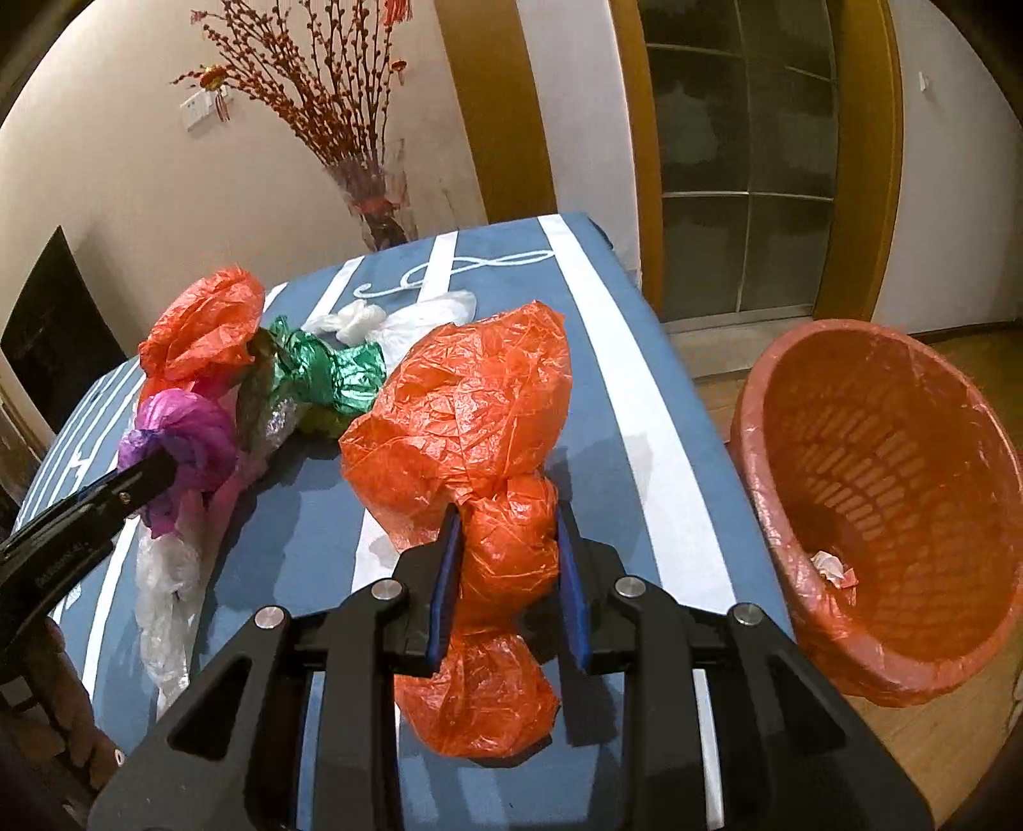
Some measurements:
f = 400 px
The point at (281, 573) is zero centimetres above the tabletop.
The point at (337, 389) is three centimetres above the tabletop.
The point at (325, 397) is three centimetres above the tabletop.
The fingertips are three centimetres off the tabletop.
